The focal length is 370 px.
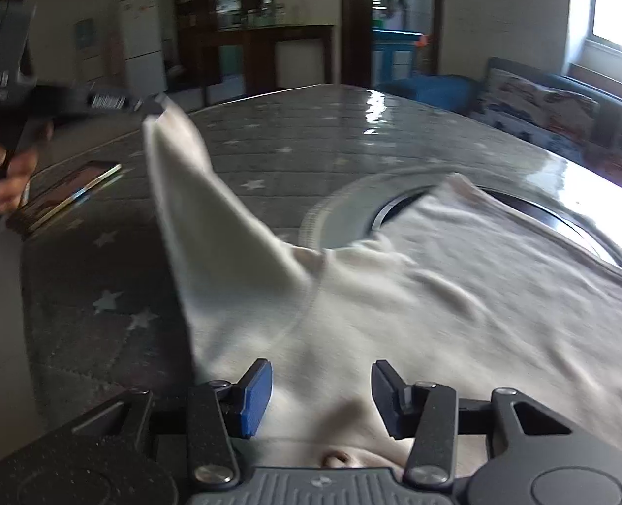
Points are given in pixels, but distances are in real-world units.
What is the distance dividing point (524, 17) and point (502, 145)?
1.70 metres

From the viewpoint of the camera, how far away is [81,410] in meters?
0.16

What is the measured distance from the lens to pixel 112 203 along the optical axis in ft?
1.17

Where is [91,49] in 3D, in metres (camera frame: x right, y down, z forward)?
(-2.756, -2.604, 3.449)

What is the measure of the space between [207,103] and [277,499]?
10.897ft

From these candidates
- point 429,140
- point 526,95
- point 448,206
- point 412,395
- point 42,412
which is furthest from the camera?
point 526,95

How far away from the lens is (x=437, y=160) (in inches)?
16.65

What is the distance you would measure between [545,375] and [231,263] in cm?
20.5

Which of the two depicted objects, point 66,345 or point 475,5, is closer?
point 66,345

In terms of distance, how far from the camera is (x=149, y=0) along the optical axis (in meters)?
3.35

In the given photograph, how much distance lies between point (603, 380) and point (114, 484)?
248 millimetres

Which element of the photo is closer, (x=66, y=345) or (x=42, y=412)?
(x=42, y=412)

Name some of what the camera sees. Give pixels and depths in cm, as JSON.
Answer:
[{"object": "cream shirt", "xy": [469, 293], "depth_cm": 23.5}, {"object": "round inset", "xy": [385, 210], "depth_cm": 32.7}, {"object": "grey star-quilted table", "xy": [272, 165], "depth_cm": 40.9}]

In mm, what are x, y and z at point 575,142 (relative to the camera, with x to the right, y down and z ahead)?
(1218, -538, 1320)

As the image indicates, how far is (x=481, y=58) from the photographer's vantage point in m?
1.74

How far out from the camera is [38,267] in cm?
27.3

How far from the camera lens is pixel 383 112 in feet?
1.96

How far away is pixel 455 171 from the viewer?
0.40 m
